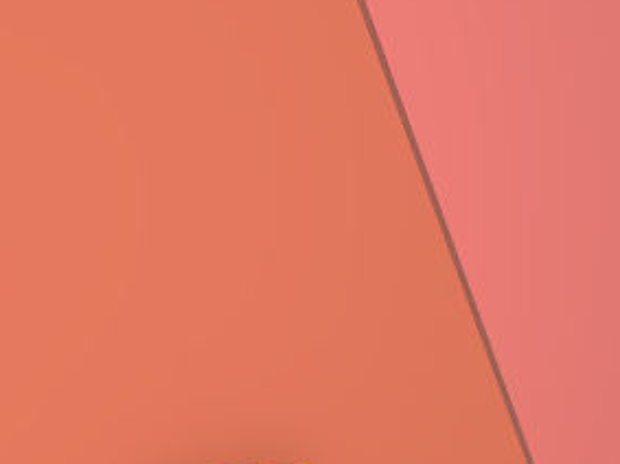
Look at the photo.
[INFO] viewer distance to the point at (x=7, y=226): 0.18 metres
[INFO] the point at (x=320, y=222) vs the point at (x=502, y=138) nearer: The point at (x=320, y=222)
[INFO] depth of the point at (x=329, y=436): 0.20 metres
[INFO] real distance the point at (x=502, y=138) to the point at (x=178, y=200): 0.84 metres
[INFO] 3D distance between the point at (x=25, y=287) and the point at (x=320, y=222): 0.07 metres
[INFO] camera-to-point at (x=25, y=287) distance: 0.18 metres
